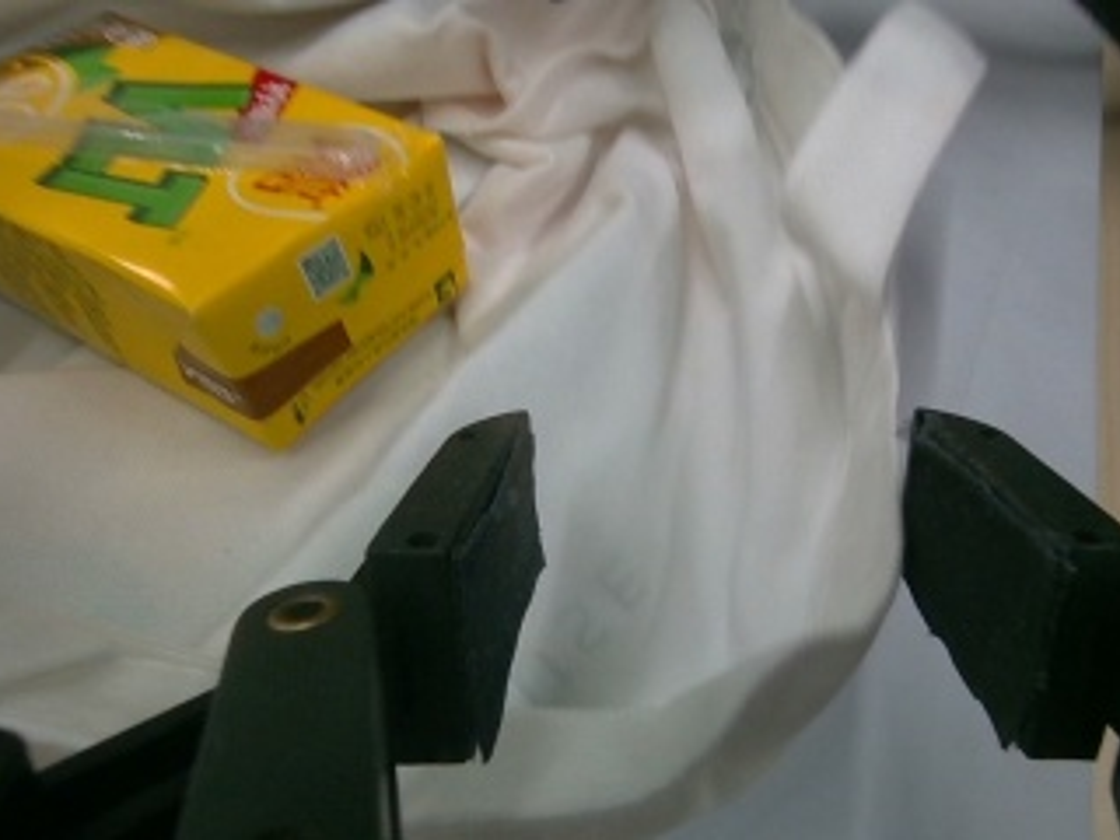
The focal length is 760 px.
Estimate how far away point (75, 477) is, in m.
0.152
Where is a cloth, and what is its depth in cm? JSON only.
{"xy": [691, 166], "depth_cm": 19.5}
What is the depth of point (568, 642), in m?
0.139
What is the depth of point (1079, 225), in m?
0.264
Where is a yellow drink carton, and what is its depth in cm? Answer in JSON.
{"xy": [253, 271], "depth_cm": 13.5}
